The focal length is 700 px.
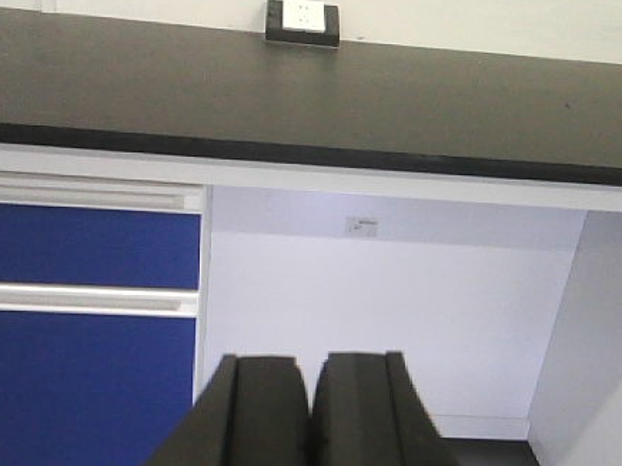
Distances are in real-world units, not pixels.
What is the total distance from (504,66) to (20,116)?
3.080 ft

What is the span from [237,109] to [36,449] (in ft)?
1.800

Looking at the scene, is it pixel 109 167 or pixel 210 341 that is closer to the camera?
pixel 109 167

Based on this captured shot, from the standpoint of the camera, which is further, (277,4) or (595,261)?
(277,4)

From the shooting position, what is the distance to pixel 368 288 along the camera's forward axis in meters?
1.326

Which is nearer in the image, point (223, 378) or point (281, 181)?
point (223, 378)

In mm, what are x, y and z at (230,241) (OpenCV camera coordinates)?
(-144, 15, 1263)

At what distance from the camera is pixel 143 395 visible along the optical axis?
0.966 metres

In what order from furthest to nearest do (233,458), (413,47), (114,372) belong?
1. (413,47)
2. (114,372)
3. (233,458)

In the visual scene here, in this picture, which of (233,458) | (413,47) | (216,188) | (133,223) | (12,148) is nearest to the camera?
(233,458)

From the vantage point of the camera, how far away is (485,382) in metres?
1.442

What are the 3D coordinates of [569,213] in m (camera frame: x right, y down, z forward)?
(0.469, -0.037, 1.282)

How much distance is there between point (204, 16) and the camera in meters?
1.423

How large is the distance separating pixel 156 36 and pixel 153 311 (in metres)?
0.589

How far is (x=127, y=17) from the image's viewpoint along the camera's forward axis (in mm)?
1410

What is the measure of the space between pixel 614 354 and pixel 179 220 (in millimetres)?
761

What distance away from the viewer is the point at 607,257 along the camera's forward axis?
1.209 m

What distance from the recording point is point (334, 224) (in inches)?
49.78

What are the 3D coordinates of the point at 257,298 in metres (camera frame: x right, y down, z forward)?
(-0.100, 0.122, 1.317)

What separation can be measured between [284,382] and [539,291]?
4.356 ft

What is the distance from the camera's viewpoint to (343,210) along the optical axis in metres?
1.253

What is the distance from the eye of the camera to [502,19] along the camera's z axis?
4.867 ft

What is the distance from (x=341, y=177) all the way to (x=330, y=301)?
1.739 ft
